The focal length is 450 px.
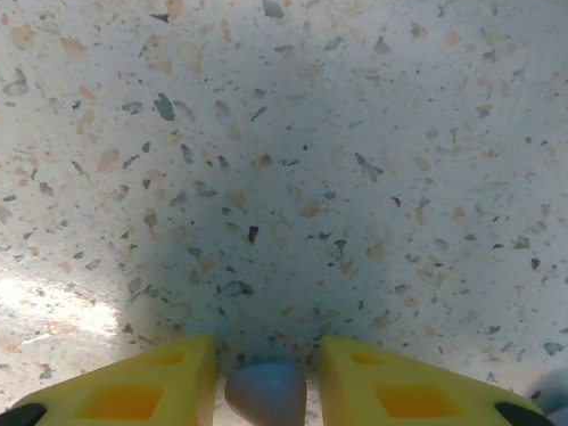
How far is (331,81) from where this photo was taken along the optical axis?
83 mm

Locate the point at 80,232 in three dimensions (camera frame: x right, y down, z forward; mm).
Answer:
(-40, 4, 85)

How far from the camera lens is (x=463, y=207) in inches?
3.60

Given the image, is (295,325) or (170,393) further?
(295,325)

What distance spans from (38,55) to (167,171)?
3.1cm

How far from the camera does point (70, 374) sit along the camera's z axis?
9.2 centimetres

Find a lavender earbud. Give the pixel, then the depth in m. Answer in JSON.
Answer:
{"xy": [270, 400], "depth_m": 0.088}

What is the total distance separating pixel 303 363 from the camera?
97 millimetres

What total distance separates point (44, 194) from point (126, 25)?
0.115 feet

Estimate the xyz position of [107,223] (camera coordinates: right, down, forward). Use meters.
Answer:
(-0.034, 0.002, 0.085)

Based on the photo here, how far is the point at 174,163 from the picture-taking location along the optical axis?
0.08 m

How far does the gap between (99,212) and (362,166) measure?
5.2cm

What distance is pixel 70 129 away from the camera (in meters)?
0.08

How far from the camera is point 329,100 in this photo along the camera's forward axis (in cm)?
8.3

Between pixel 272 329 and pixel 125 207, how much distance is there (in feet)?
0.13

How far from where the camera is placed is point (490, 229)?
93 millimetres

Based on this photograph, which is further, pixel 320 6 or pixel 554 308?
pixel 554 308

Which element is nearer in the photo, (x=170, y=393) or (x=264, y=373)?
(x=170, y=393)
